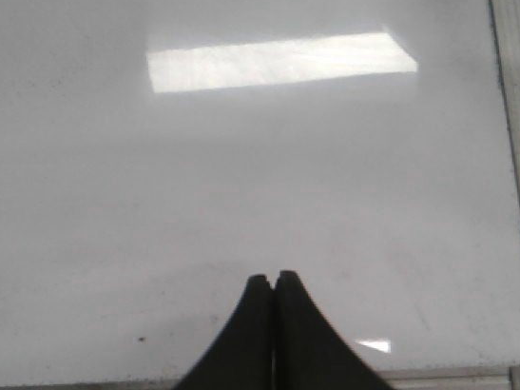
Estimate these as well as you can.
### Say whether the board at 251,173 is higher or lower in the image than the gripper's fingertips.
higher

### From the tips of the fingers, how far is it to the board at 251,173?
5.8 centimeters

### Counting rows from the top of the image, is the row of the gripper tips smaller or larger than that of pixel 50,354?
smaller

